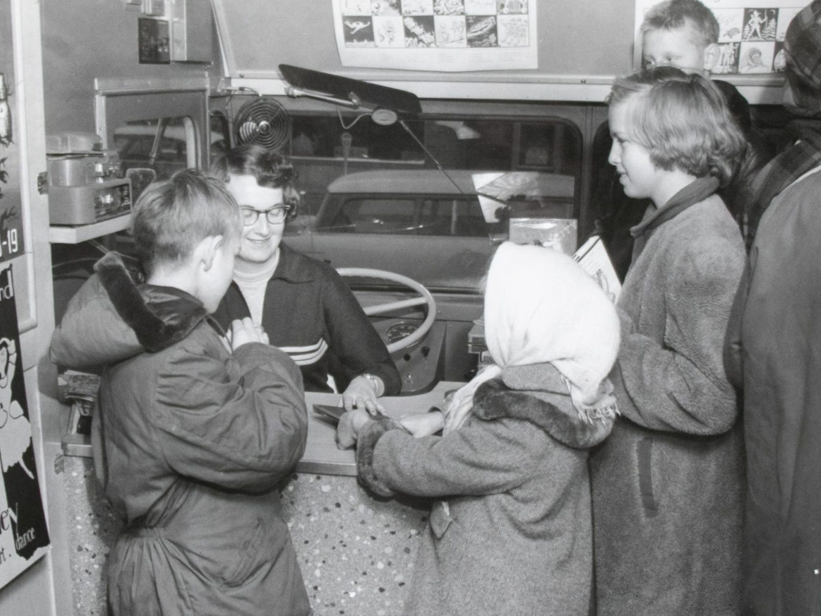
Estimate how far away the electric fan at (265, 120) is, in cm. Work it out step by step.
Edges: (233, 124), (290, 124)
Real size ≈ 23.4 cm
Size in the image = 290 - 233 = 57 px
Focal length ≈ 960 px
Distance from the camera = focal length · real size / size in the image = 960 · 23.4 / 57 = 394.1 cm
